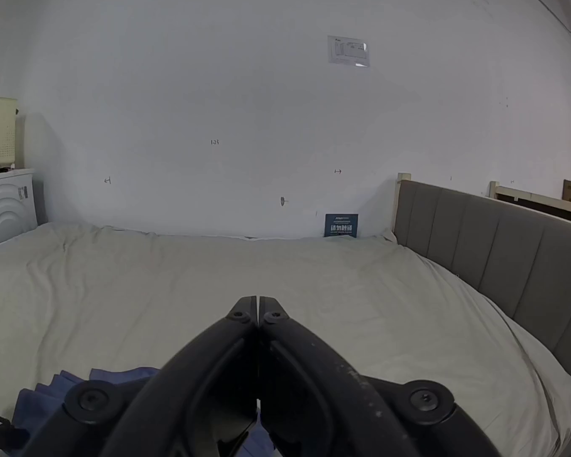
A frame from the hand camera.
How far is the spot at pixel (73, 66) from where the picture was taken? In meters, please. Roughly 0.825 m
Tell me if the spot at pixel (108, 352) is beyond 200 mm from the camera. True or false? True
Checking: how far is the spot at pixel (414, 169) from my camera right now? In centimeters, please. Roughly 117.8 cm
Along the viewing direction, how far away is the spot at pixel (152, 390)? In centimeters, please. Roughly 4.7 cm
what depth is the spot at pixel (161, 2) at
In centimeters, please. Roughly 78.6 cm
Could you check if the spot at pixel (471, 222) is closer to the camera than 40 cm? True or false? False
